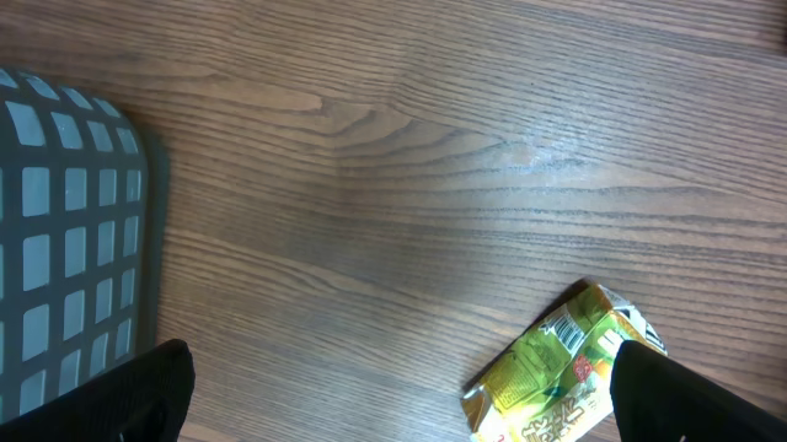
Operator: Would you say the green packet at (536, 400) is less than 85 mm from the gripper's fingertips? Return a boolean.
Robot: false
